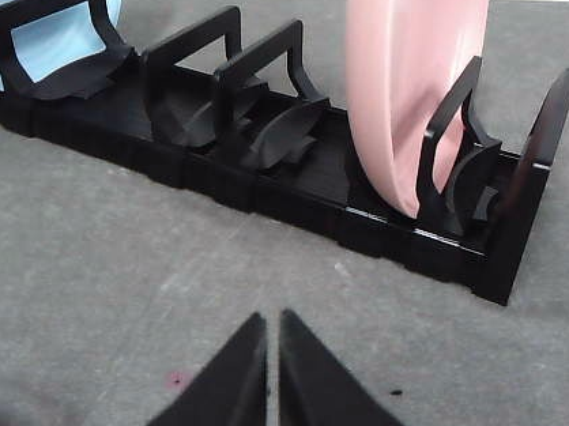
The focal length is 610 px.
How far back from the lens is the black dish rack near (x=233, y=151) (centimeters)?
Close to 35.5 cm.
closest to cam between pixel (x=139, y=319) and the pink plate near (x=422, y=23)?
Pixel (x=139, y=319) is nearer.
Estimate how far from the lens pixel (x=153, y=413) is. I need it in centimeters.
Depth: 24.2 cm.
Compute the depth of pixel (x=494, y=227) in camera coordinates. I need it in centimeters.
Roughly 29.8 cm from the viewpoint.
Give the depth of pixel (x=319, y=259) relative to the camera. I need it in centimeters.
Its depth is about 32.0 cm.
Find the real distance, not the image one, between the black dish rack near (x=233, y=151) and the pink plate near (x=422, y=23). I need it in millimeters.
Approximately 131 mm.
